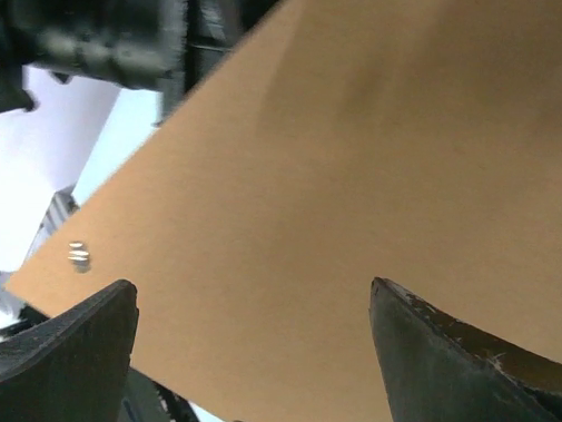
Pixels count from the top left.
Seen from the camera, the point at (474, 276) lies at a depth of 23.0 centimetres.
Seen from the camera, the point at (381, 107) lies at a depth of 18.0 centimetres.
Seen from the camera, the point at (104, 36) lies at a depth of 24.7 centimetres.
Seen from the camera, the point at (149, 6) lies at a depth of 24.1 centimetres.
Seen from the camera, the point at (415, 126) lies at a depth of 18.4 centimetres.
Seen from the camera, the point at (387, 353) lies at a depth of 12.9 centimetres.
